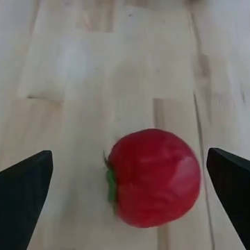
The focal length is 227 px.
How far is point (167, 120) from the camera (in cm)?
21.8
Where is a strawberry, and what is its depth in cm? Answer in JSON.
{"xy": [154, 176], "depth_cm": 13.3}
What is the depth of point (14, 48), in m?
0.231
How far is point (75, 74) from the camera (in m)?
0.227
